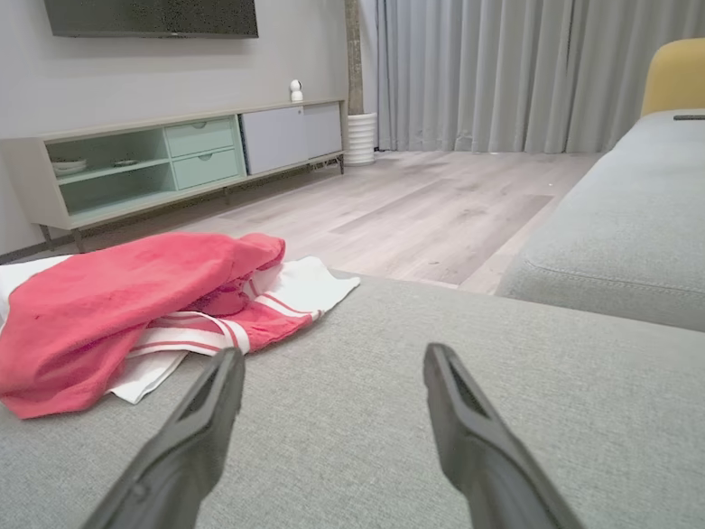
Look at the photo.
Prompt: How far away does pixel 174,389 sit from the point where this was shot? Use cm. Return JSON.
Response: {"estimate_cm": 31.5}

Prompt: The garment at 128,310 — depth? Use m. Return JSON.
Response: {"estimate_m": 0.332}

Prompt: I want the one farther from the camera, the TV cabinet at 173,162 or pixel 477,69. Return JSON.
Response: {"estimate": "pixel 477,69"}

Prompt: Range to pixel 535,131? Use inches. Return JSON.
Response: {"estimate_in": 145.8}

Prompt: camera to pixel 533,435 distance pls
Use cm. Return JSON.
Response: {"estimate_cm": 24.2}

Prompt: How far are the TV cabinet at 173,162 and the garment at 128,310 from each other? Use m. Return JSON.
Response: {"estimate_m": 2.087}

